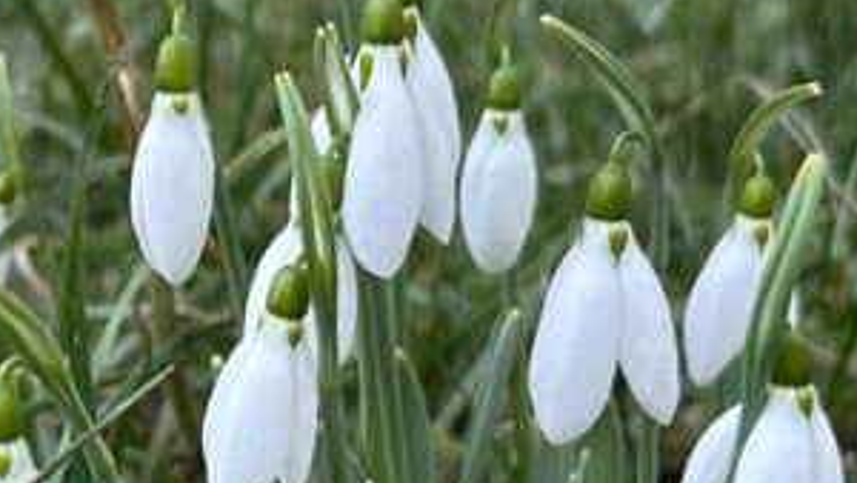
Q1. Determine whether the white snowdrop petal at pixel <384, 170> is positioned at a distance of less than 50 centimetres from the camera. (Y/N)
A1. Y.

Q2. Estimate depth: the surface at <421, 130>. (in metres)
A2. 0.283 metres.

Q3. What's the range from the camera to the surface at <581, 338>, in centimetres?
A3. 28.7 centimetres.

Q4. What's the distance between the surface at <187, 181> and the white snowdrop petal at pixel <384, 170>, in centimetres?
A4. 2.2 centimetres.

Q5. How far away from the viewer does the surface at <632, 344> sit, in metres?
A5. 0.290 metres.

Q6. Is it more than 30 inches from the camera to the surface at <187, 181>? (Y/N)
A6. N.

